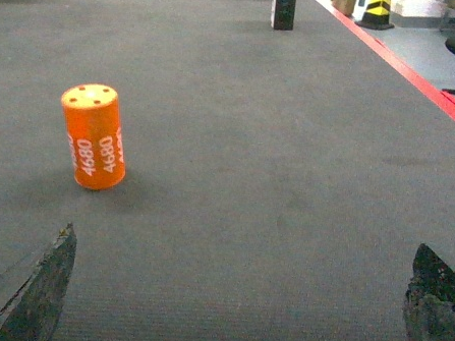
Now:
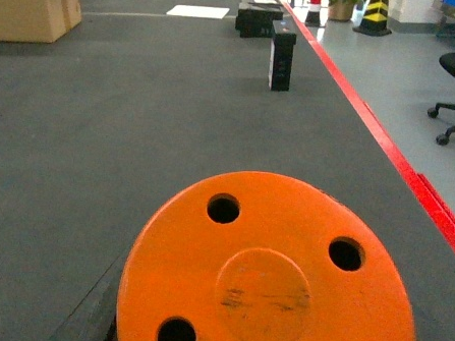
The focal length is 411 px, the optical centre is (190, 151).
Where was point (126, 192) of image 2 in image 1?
hidden
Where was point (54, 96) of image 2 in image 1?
[37, 31]
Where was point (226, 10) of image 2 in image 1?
out of view
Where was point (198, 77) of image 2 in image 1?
[195, 20]
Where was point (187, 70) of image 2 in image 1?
[183, 15]
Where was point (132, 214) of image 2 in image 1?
hidden
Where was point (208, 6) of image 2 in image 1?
out of view
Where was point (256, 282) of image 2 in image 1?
out of view
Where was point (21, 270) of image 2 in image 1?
out of view
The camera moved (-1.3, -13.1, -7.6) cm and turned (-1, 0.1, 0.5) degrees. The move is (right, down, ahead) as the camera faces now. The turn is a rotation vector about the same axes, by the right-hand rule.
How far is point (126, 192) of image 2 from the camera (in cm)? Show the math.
Match in image 1: hidden, so can't triangulate
Depth ≈ 59.1 cm
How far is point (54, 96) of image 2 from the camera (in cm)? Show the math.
Match in image 1: (37, 31)
Lens distortion: small
With the camera's turn undone = (37, 31) rotated by (1, -0.1, -0.5) degrees = (34, 24)
Disparity in y = 24 - 96 = -72 px
Pixels from centre = 24 - 151 = -127 px
Depth = (focal length * move down - pixels from centre * move ahead) / disparity = (411 * (-13.1) - (-127) * (-7.6)) / (-72) = (-5384.1 - 965.2) / (-72) = -6349.3 / (-72) = 88.2 cm
